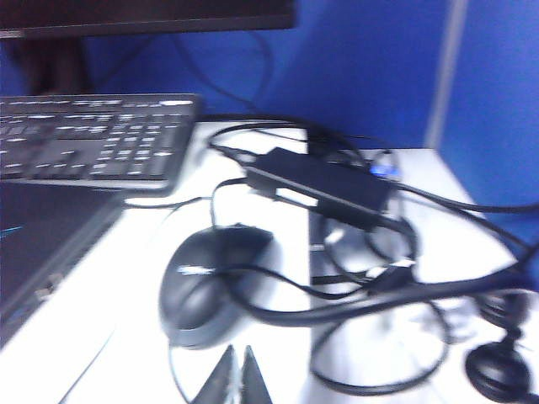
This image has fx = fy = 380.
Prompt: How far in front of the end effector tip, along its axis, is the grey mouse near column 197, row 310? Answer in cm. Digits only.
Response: 8.2

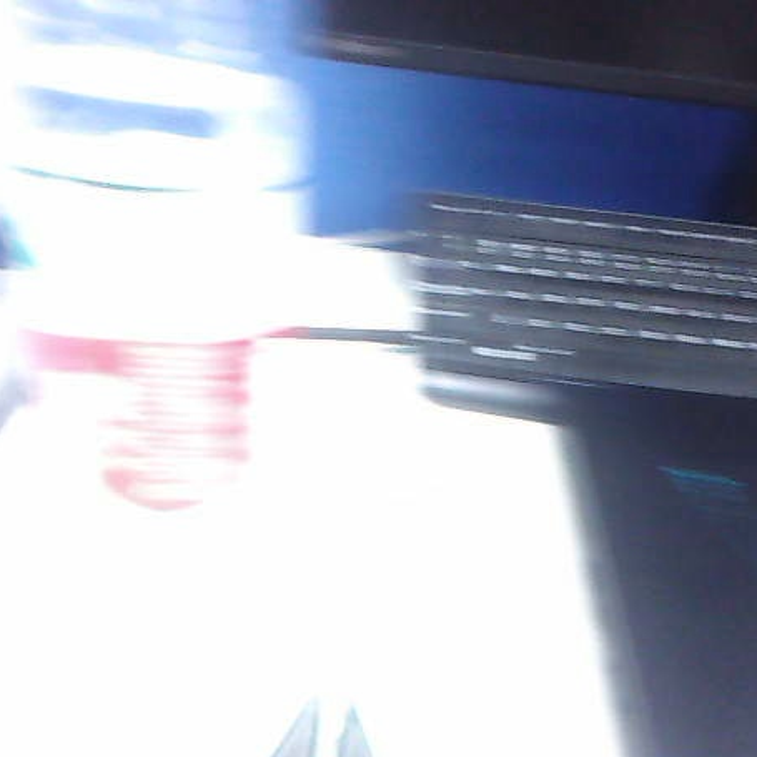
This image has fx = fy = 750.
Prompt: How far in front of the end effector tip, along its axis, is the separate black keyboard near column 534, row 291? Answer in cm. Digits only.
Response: 29.8

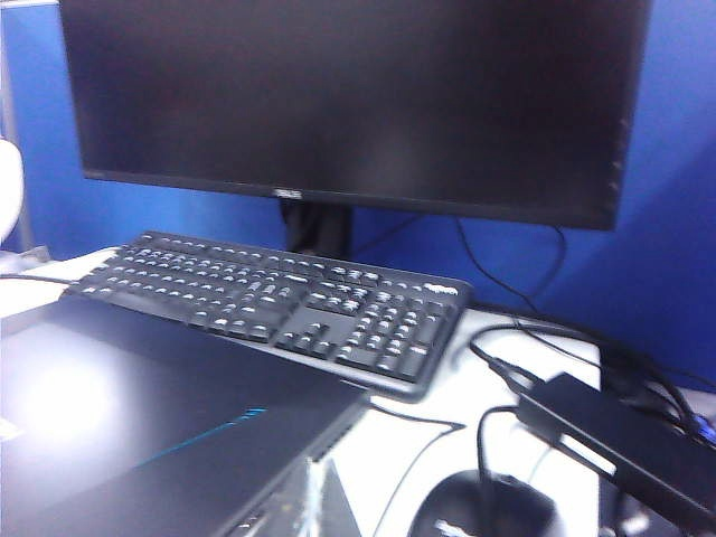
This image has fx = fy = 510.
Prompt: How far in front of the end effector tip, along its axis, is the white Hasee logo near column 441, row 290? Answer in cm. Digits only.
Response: 34.5

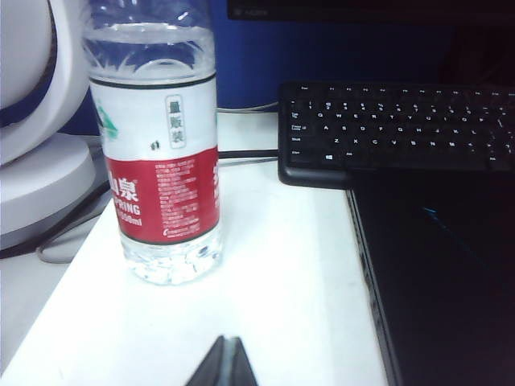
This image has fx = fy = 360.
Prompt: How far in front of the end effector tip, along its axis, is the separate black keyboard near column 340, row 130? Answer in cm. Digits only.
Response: 29.2

